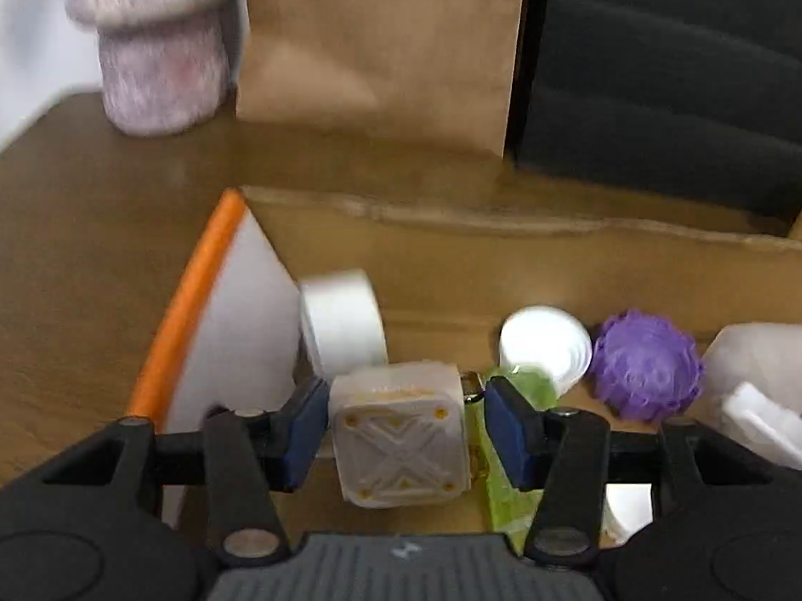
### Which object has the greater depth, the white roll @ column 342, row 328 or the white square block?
white roll

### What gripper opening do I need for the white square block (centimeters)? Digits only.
3.5

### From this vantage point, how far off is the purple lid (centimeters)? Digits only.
20.7

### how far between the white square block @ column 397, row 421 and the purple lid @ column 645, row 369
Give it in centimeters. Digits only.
12.8

